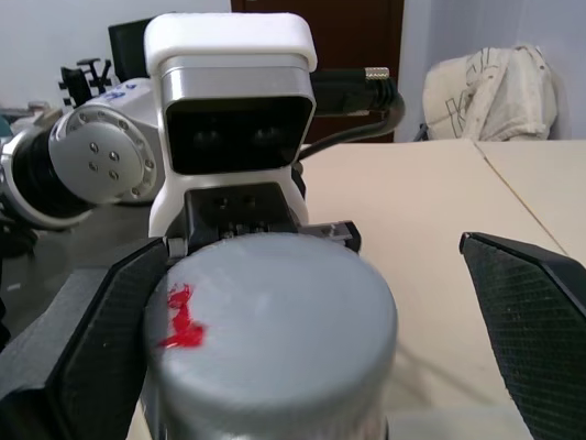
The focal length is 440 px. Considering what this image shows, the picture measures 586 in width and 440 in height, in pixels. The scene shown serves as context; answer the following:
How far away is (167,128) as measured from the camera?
117 millimetres

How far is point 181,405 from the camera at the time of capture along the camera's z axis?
2.71 inches

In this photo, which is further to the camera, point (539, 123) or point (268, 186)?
point (539, 123)

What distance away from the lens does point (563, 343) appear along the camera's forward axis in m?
0.067

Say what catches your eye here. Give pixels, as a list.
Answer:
- dark brown door [318, 24]

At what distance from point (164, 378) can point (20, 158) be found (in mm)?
243

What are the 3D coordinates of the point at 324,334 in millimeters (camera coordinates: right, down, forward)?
(5, 19, 71)

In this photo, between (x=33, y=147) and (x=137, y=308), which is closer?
(x=137, y=308)

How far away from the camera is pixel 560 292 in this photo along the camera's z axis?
69mm

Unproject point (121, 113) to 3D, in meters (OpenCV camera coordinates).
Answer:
(-0.084, -0.052, 0.211)

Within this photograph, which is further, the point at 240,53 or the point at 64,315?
the point at 240,53

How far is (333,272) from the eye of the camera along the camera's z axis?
0.082 m

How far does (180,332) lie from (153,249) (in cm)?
2.2

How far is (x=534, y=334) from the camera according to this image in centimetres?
7.5

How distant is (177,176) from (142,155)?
85 mm

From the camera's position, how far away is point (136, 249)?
3.28 inches

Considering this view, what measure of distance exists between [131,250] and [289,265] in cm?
3.0

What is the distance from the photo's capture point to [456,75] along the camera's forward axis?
127.9 centimetres
